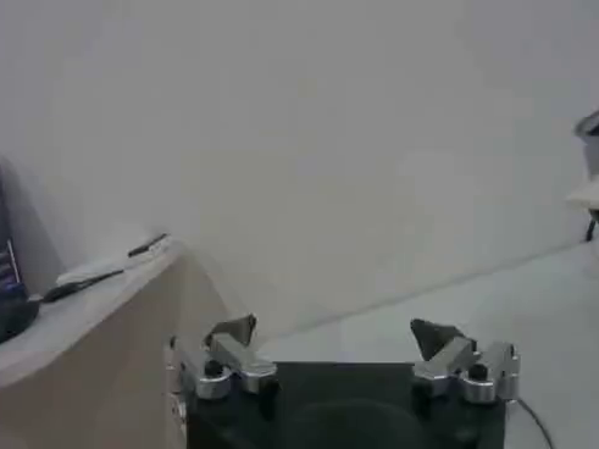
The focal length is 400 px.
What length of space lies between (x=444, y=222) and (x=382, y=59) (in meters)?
0.261

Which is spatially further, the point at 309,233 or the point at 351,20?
the point at 309,233

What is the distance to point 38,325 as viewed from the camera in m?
0.462

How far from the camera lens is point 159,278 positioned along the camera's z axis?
696mm

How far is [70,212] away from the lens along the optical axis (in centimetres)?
68.5

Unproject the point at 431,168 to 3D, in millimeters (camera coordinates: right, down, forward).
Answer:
(199, -84, 599)

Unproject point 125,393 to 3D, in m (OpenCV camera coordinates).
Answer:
(-0.326, 0.316, 0.761)

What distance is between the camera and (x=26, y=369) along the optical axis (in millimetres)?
348

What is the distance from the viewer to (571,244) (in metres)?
0.595

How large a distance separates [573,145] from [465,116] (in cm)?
16.3

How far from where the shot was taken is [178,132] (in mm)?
633

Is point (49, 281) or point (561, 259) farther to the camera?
point (49, 281)

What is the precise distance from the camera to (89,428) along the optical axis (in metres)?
0.788

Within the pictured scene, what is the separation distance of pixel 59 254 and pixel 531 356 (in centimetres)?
72.5

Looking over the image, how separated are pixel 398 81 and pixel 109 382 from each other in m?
0.728

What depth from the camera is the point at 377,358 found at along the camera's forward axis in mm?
523

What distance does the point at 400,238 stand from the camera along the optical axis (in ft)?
2.069

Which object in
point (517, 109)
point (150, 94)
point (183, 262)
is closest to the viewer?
point (517, 109)

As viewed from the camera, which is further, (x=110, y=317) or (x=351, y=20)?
(x=110, y=317)

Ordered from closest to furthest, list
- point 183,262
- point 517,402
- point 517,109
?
point 517,402, point 517,109, point 183,262

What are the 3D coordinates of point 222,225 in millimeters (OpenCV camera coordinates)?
(-124, 1, 662)

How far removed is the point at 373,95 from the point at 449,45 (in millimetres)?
123

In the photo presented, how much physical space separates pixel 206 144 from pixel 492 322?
48.0cm
